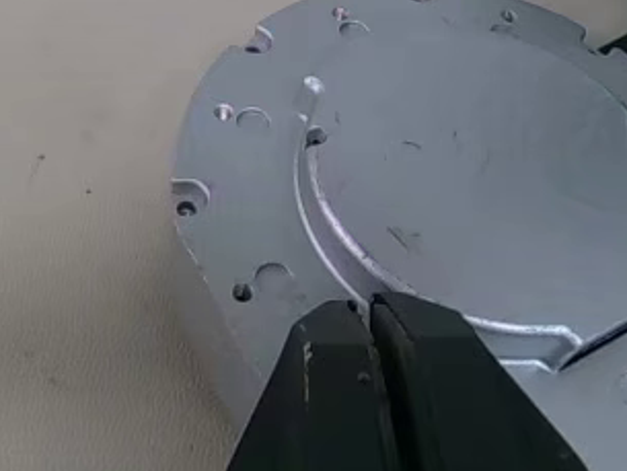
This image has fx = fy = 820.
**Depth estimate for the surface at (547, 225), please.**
5.0 in.

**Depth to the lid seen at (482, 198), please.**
5.0 in.

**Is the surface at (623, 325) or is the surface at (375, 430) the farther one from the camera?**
The surface at (623, 325).

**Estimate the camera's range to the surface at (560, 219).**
5.1 in.

